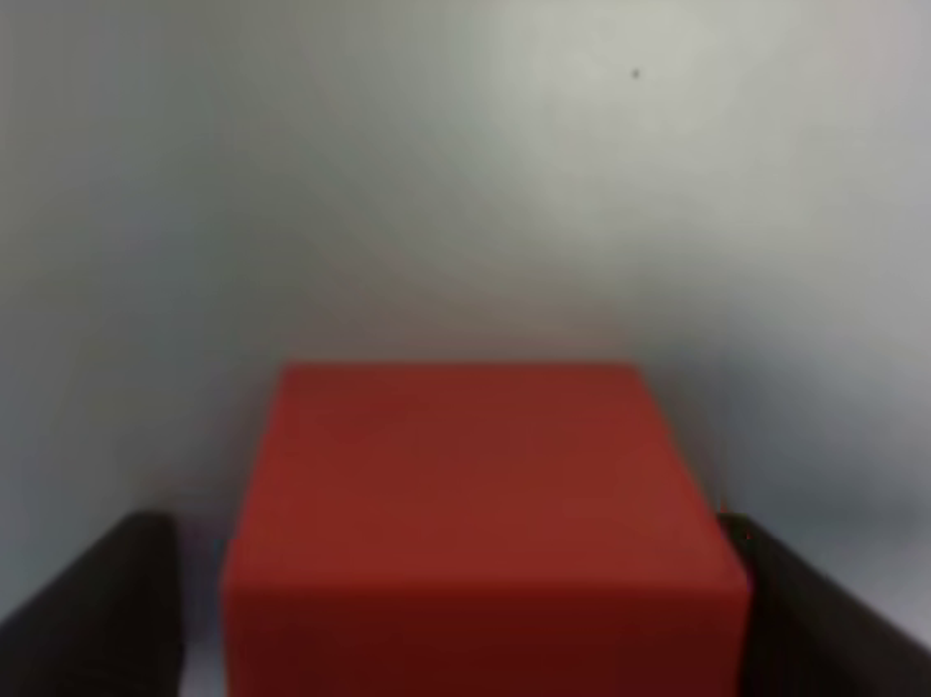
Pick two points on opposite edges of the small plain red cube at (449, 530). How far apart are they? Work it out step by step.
True span ≈ 4.2 cm
Edges: (236, 530), (719, 530)
Span in the image = 719 - 236 = 483 px
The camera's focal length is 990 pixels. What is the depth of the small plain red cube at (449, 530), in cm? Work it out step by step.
Depth = focal length · true span / span in the image = 990 · 4.2 / 483 = 8.6 cm
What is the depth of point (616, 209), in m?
0.110
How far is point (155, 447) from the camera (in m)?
0.122
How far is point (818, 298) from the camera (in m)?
0.115
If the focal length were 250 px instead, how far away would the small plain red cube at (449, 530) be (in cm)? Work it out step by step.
Depth = focal length · true span / span in the image = 250 · 4.2 / 483 = 2.2 cm
